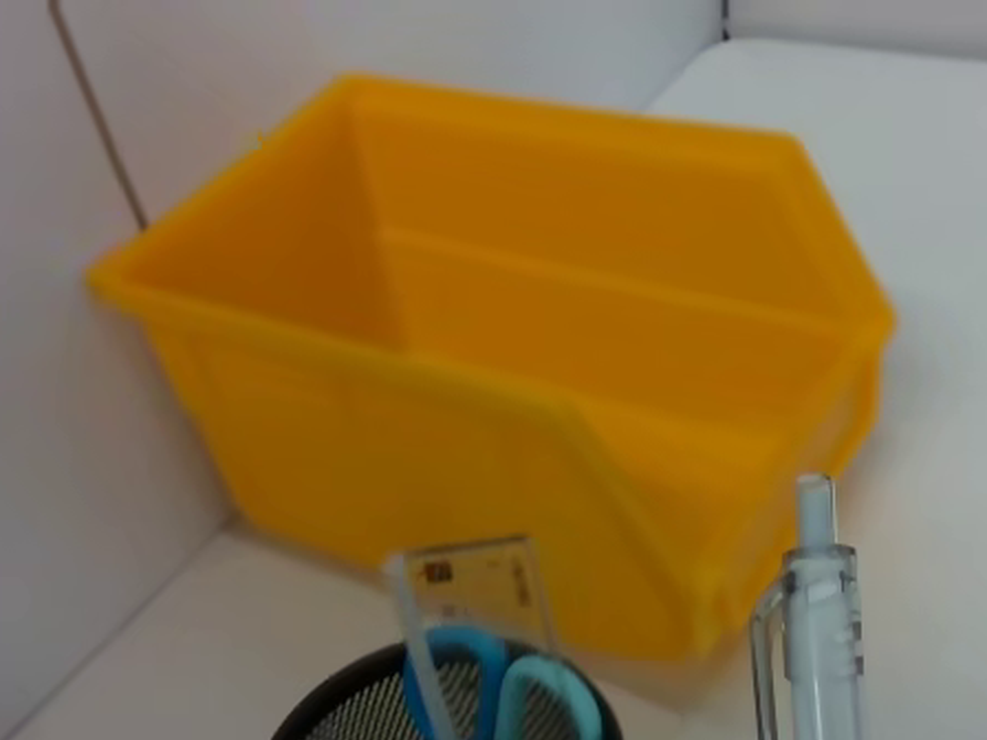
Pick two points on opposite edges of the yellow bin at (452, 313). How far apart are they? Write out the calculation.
True span ≈ 24.1 cm
Edge pixels: (136, 316), (874, 418)
Apparent span = √((874 − 136)² + (418 − 316)²) = 745 px
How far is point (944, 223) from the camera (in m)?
0.58
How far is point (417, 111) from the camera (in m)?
0.48
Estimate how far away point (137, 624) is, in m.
0.49
